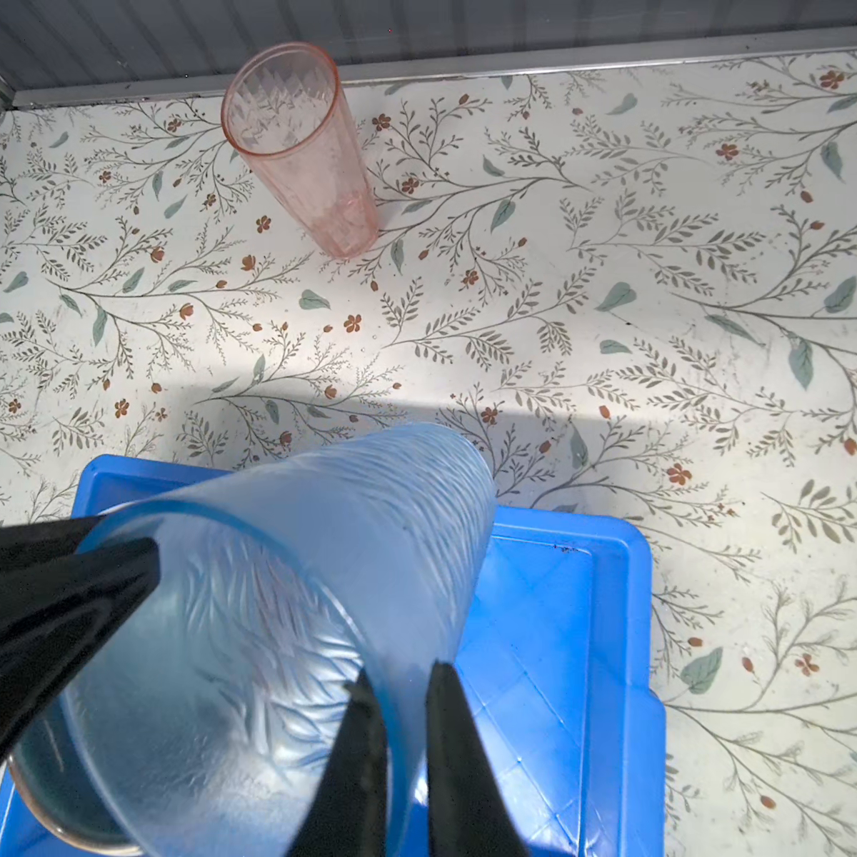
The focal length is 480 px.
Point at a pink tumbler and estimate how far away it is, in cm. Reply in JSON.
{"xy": [285, 108], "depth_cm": 35.5}
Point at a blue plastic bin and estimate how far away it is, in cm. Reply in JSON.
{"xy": [551, 665], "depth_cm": 32.3}
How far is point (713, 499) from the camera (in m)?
0.330
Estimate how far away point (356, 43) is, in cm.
49.2
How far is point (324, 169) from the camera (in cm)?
32.7
